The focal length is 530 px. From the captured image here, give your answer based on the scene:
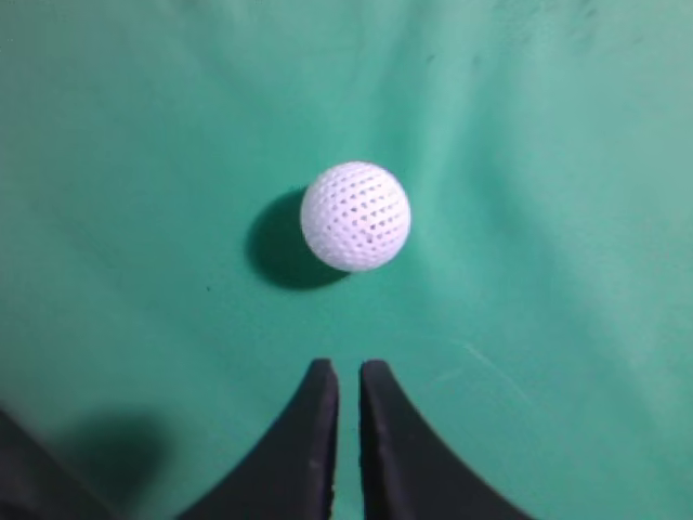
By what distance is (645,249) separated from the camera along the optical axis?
0.220m

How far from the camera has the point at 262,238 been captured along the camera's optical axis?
0.724 ft

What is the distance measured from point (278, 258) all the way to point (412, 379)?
7.4cm

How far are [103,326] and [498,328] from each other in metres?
0.163

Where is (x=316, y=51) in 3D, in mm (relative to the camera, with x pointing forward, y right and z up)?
(223, -13, 79)

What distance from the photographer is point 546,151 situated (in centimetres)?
22.2

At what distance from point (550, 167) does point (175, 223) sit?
0.157 meters

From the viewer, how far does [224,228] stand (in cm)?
22.1

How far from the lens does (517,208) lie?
0.724ft

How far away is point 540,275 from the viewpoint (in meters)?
0.219

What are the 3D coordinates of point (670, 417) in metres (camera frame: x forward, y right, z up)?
(0.217, 0.131, -0.072)

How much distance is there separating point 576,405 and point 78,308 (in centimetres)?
20.8

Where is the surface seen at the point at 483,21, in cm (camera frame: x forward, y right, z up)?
(22.4, 5.6, 9.2)

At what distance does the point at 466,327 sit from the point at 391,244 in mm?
57

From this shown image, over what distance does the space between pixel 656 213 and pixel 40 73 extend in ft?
0.856

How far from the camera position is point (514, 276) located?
21.9cm

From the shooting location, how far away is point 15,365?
0.728ft

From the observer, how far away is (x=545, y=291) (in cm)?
21.9
